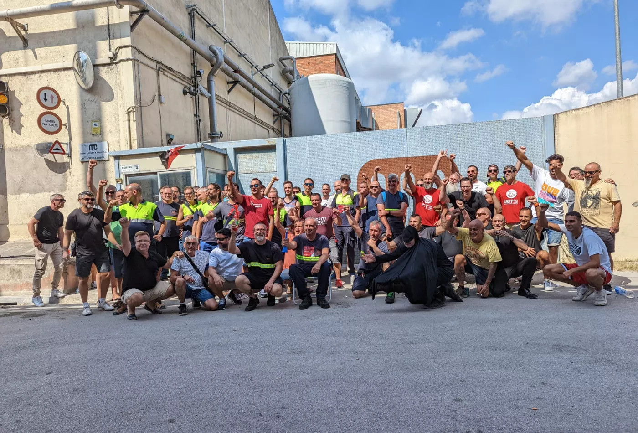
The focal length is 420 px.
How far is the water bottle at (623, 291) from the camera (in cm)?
585.9
